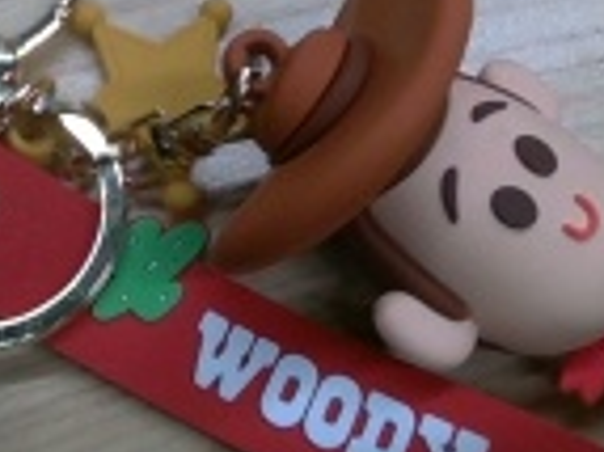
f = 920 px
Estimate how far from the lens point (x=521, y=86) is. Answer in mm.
Estimated at 108 mm.
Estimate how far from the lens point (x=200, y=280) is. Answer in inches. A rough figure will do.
The camera is 4 in from point (x=200, y=280).
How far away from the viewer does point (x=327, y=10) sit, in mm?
It's about 122 mm away.
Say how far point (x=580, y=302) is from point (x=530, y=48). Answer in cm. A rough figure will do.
roughly 5 cm
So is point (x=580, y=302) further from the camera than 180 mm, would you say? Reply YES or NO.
NO
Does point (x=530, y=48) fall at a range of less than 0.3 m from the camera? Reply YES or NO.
YES
